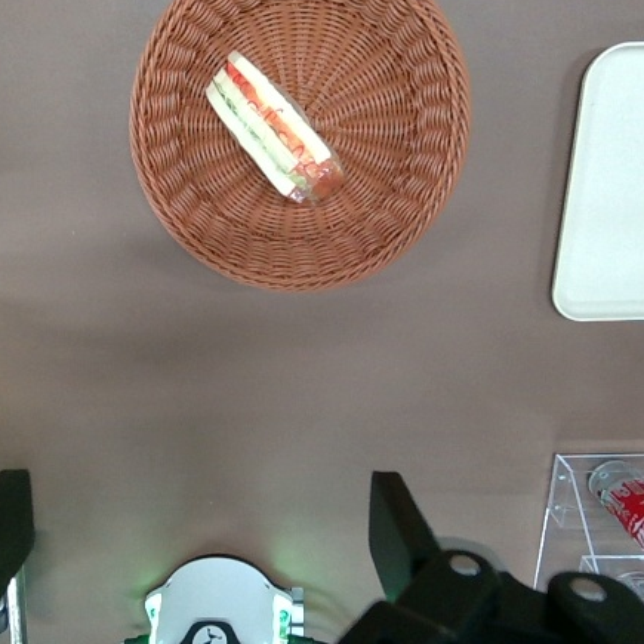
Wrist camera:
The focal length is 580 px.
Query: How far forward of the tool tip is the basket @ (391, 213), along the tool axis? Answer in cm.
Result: 39.5 cm
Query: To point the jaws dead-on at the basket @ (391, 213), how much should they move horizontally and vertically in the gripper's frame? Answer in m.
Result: Right 0.150 m, up 0.066 m
